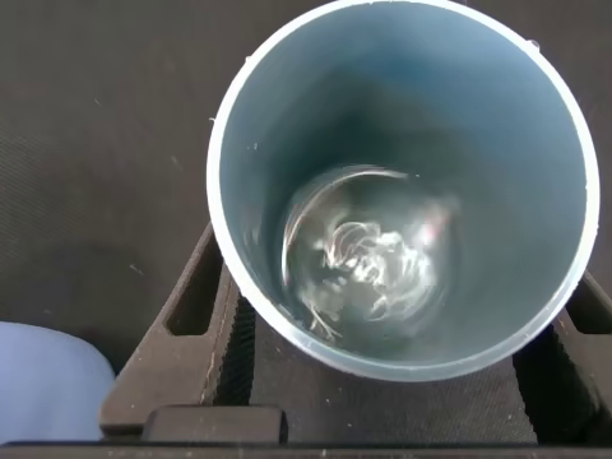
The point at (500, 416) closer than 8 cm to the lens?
No.
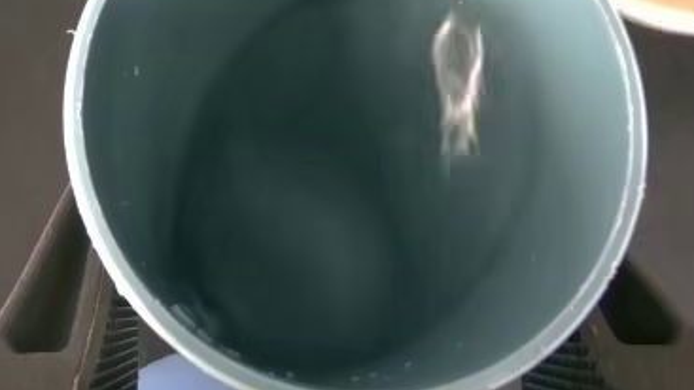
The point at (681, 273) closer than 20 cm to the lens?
No.
